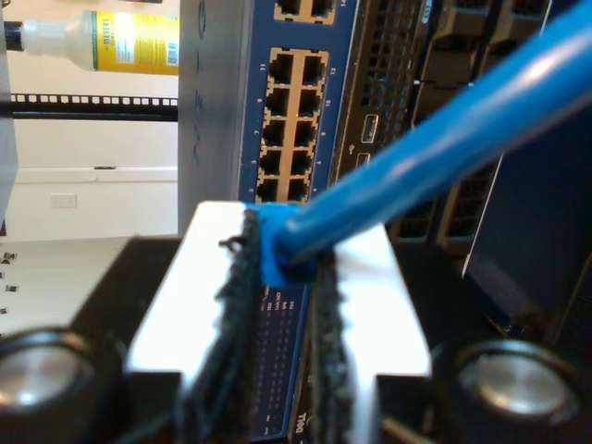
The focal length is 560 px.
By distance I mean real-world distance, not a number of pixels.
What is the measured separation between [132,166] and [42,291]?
860 mm

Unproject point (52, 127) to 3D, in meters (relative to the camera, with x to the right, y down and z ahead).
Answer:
(-1.316, -0.488, 2.984)

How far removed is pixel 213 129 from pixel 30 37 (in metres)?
0.473

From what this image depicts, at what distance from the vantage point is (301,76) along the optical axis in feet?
0.813

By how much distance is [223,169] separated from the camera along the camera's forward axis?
11.68 inches

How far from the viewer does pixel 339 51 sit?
245 mm

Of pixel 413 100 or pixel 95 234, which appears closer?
pixel 413 100

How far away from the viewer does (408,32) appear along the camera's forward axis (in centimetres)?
24.2

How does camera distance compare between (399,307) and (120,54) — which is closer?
(399,307)

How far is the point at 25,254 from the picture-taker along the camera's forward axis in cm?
323.4

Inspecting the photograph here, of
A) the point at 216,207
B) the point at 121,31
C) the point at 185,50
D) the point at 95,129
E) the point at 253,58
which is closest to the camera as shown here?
the point at 216,207

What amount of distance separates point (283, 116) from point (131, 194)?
317.3 cm

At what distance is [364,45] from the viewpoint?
0.240 meters

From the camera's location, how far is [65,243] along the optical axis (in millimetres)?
3341

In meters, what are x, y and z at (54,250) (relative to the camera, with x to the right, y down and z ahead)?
(-1.444, 0.176, 3.298)

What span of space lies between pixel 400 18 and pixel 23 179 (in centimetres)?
322.2

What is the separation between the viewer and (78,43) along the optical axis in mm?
674

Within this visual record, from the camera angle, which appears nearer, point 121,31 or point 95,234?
point 121,31

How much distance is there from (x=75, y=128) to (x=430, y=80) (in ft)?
10.067

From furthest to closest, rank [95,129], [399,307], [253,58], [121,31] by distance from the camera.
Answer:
[95,129] > [121,31] > [253,58] > [399,307]

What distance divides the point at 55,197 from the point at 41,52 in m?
2.680

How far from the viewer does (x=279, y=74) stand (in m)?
0.245

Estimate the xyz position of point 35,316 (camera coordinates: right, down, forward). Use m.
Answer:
(-1.464, 0.531, 3.114)
